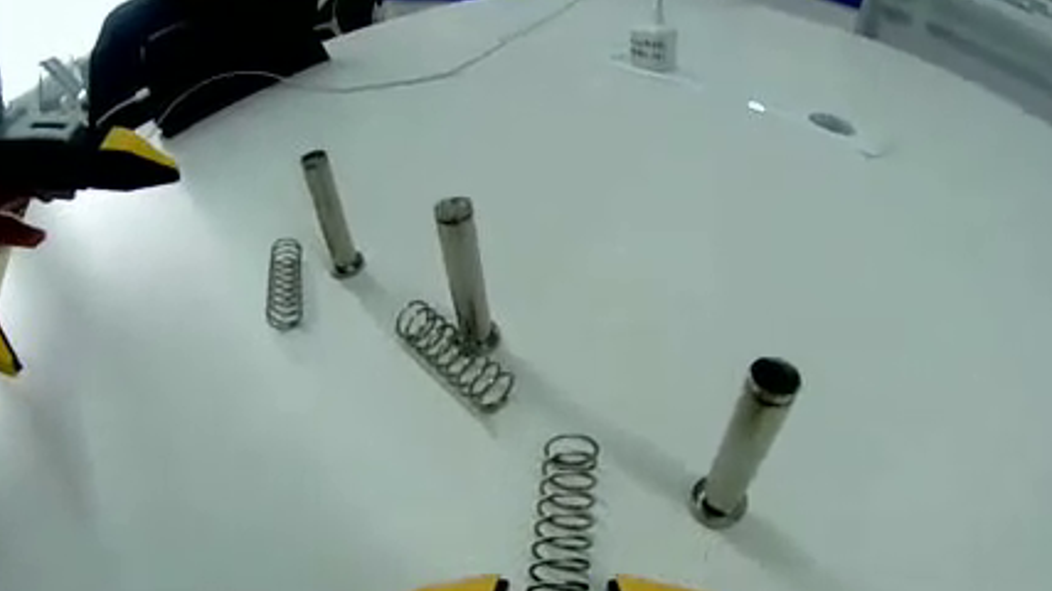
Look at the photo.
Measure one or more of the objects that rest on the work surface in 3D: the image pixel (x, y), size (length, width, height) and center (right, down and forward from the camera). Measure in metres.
1. metal cylindrical rod: [772, 387], [0.012, 0.011, 0.058], [0.051, 0.039, 0.112] m

